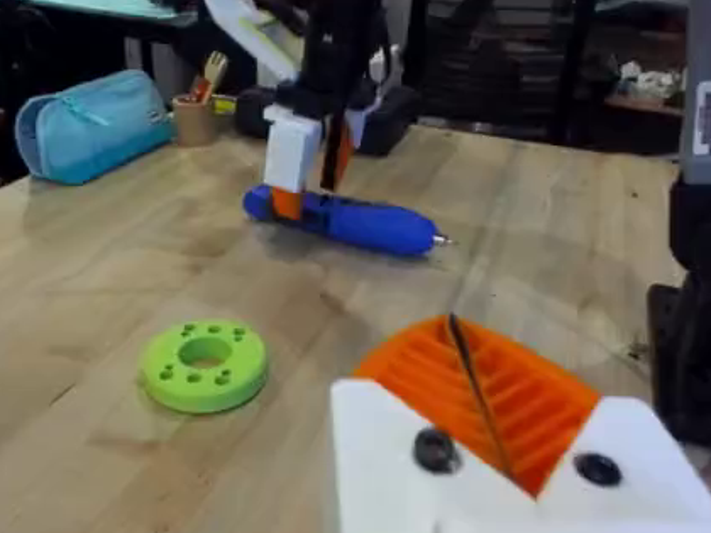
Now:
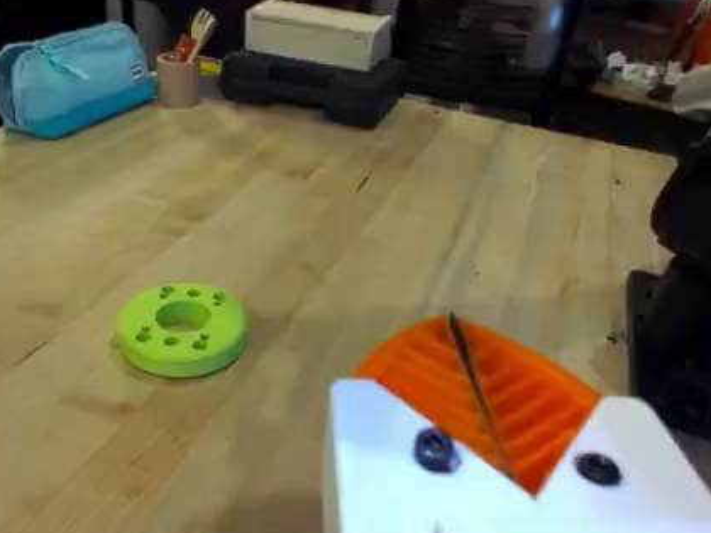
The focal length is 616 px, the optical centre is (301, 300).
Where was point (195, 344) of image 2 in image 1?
[217, 379]
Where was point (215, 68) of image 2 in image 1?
[230, 106]
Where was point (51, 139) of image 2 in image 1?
[75, 185]
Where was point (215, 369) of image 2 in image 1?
[238, 404]
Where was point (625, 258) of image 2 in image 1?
[645, 271]
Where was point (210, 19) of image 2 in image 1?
[223, 60]
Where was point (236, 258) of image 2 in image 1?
[255, 291]
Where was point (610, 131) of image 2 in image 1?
[628, 141]
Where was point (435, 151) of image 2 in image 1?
[449, 174]
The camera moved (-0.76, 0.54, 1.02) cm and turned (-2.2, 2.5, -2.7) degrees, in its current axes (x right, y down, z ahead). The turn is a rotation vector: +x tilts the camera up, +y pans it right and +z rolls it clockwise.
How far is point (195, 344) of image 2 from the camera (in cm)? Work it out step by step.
In image 1: (217, 379)
Lens distortion: small
Without the rotation = (217, 379) rotated by (2.2, -2.5, 2.7) degrees = (187, 351)
Shift in x = 187 - 195 = -8 px, too small to triangulate
Depth by eye ≈ 41.5 cm
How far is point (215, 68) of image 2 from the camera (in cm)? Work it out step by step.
In image 1: (230, 106)
Lens distortion: small
Without the rotation = (230, 106) rotated by (2.2, -2.5, 2.7) degrees = (211, 75)
Shift in y = 75 - 68 = 7 px, too small to triangulate
Depth by eye ≈ 96.4 cm
